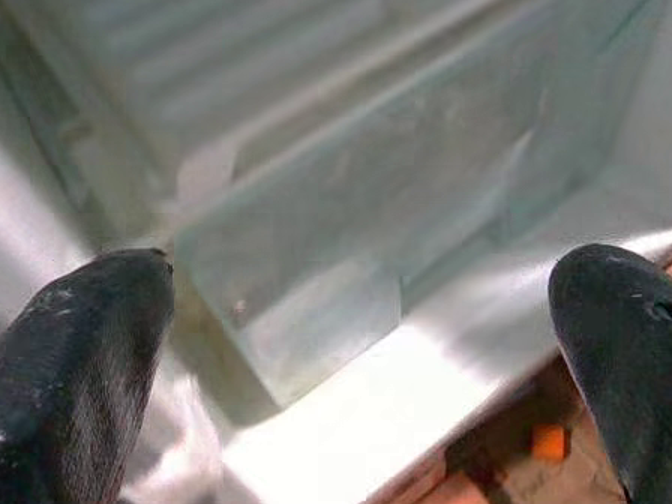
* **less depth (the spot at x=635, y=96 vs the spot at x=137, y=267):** The spot at x=137, y=267
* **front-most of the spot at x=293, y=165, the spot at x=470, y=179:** The spot at x=293, y=165
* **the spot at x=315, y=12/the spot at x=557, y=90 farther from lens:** The spot at x=557, y=90
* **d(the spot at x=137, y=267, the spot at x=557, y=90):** 0.328 m
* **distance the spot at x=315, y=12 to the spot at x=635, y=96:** 0.276 m
